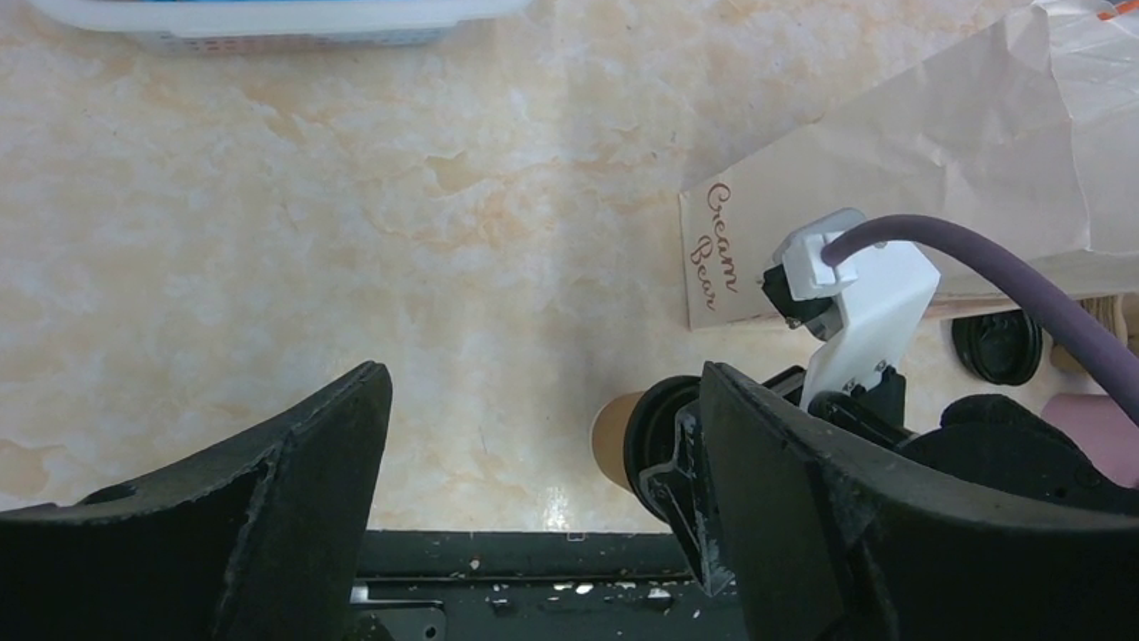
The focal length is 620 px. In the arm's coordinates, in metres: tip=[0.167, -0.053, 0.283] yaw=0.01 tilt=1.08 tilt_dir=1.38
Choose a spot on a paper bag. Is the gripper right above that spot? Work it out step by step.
Paper bag: pixel (989, 142)
Where the gripper would land: (395, 397)
Offset right in the image ≈ 0.223 m
Offset up in the image ≈ 0.109 m
Image right, in the arm's axes = (cos(yaw), sin(yaw)) = (cos(0.01), sin(0.01)) = (1.000, 0.010)
Image up, in the arm's axes = (-sin(yaw), cos(yaw)) = (-0.010, 1.000)
Move = offset right × image right + offset up × image up = 0.223 × (1.000, 0.010) + 0.109 × (-0.010, 1.000) = (0.222, 0.111) m
Goal = tip + move = (0.167, -0.053) + (0.222, 0.111) = (0.389, 0.058) m
Length of the move = √(0.222² + 0.111²) = 0.248 m
Lined up (within 0.02 m)? 0.248 ≥ 0.02, so no
